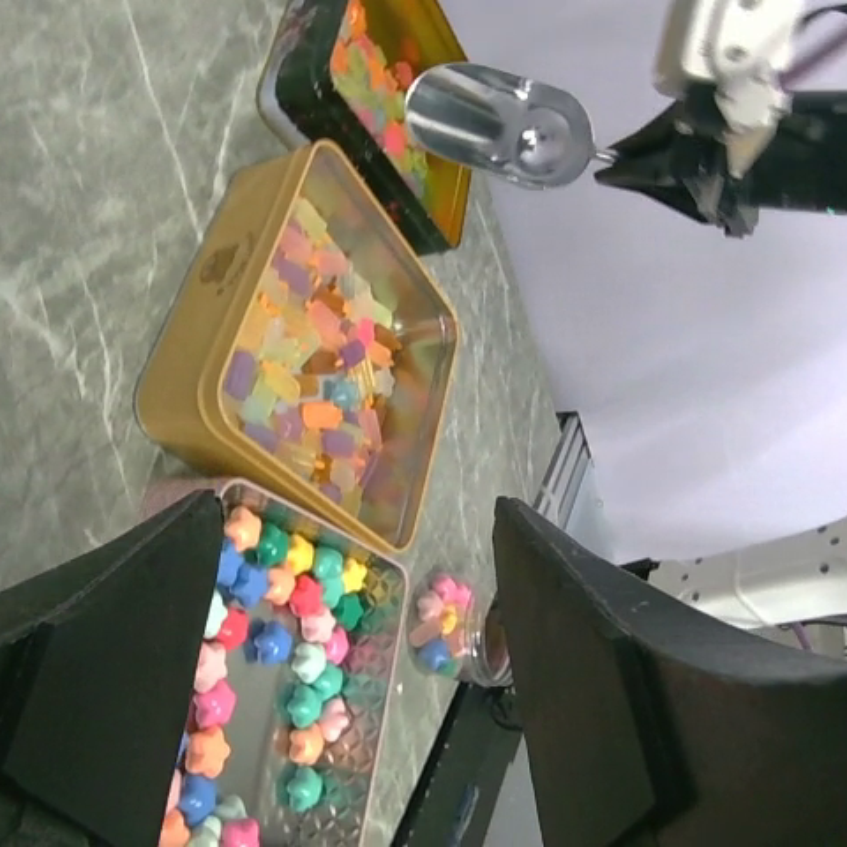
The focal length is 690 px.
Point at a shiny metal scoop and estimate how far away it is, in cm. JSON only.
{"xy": [505, 124], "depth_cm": 40.3}
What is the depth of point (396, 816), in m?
0.496
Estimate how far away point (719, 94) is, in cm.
27.5
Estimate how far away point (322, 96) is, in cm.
39.5
